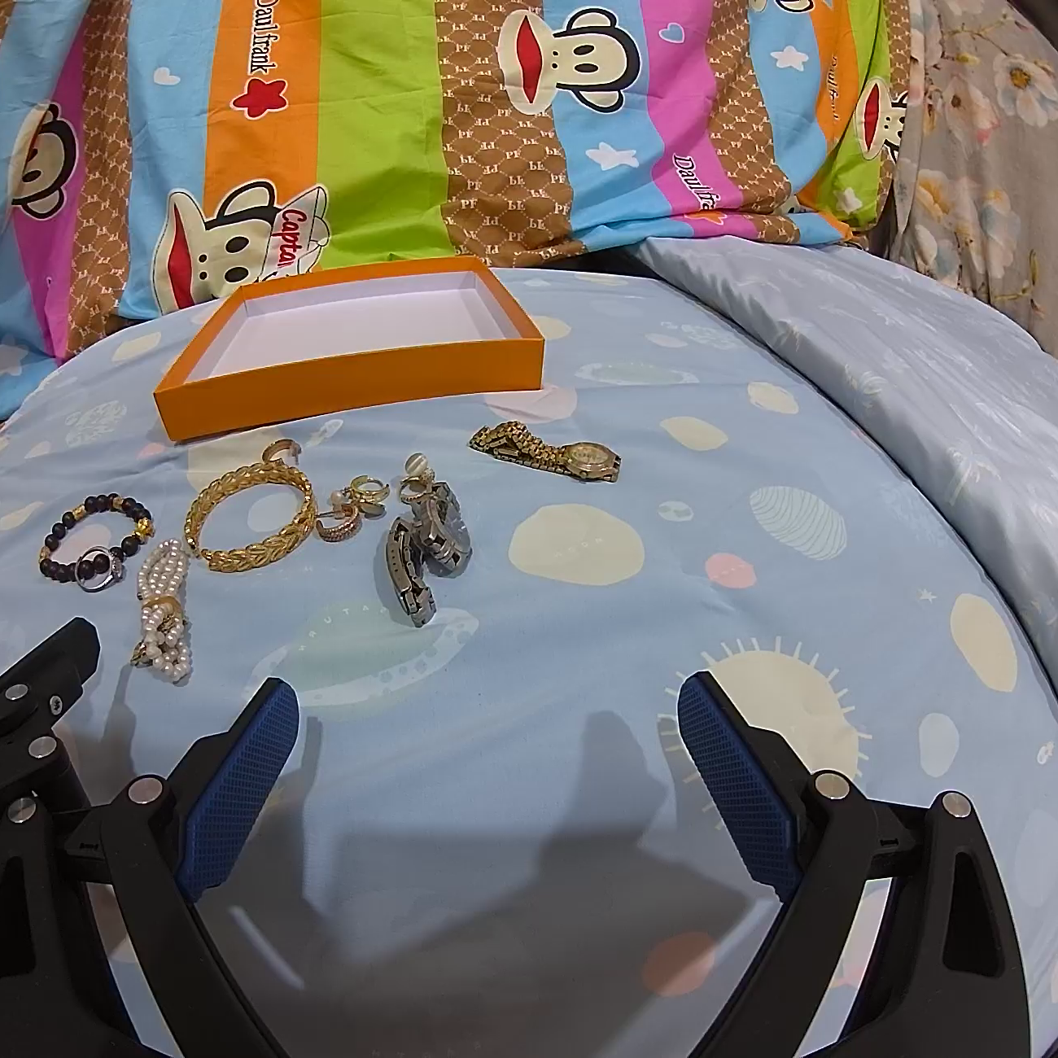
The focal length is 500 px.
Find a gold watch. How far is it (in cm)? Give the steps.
Pixel: (511, 442)
Edges: (476, 432), (619, 468)
Size in pixels = √((619 - 476)² + (468 - 432)²) = 147 px
Physical size ≈ 6.6 cm
Distance = focal length · physical size / size in pixels = 500 · 6.6 / 147 = 22.4 cm
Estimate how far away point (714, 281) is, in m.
0.37
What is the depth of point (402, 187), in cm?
44.4
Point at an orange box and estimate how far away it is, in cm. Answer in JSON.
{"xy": [389, 332], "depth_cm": 32.5}
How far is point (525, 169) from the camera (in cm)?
45.6
